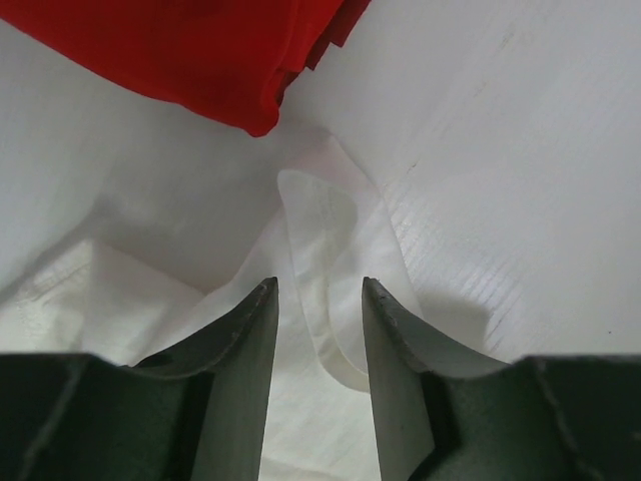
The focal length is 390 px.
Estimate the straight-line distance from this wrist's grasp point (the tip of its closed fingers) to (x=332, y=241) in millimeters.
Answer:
21

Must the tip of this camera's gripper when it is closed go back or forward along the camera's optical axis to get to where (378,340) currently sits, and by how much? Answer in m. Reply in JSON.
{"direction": "back", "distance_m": 0.041}

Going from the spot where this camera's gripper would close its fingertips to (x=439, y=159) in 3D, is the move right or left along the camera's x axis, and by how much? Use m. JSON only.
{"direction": "right", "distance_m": 0.048}

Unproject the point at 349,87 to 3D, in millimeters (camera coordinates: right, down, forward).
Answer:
(9, -57, 142)

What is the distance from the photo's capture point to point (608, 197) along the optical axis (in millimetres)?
169

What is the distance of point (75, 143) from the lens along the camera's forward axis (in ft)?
0.452

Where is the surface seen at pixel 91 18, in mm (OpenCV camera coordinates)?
(-51, -50, 85)

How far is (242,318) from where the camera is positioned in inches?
4.09

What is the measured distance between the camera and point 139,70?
0.092 m

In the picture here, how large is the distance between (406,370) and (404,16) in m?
0.121

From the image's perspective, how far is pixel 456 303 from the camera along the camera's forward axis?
0.178 metres

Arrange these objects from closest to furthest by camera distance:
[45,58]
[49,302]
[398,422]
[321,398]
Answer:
[398,422] → [45,58] → [49,302] → [321,398]

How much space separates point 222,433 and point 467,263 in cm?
13.4

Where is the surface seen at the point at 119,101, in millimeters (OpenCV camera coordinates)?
(-71, -49, 135)

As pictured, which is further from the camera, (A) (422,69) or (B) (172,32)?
(A) (422,69)

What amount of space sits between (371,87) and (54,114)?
111mm

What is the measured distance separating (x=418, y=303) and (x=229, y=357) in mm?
115

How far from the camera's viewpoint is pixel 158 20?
8.8cm

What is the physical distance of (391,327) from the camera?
0.097 m

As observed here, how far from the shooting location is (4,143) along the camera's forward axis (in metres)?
0.135

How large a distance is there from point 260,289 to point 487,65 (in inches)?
4.57

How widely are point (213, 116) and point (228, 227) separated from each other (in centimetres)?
5.9

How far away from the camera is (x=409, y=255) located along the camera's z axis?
16.7cm

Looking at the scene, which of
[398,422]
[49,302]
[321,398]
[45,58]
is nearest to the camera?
[398,422]

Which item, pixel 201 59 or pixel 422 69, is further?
pixel 422 69

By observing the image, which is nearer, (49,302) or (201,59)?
(201,59)

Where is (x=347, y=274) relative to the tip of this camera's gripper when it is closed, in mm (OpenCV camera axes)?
(11, -5, 12)
